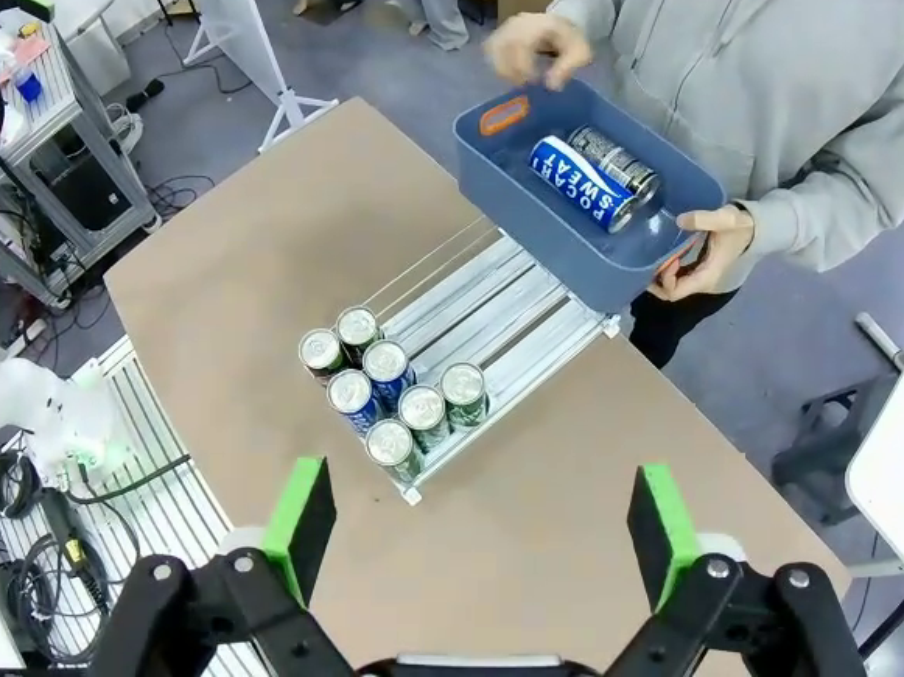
**Question:** Splitting the image down the middle and listing items per half, on which half's list, left or right, does the blue can at <593, 193> appear?
**Answer:** right

**Question:** To centre the blue can at <593, 193> in the frame, would a right or left pan of the camera help?
**Answer:** right

**Question:** Scanning upward from the bottom edge of the image, which of the green can at <462, 382> or the blue can at <593, 193> do you hit last?
**Answer:** the blue can

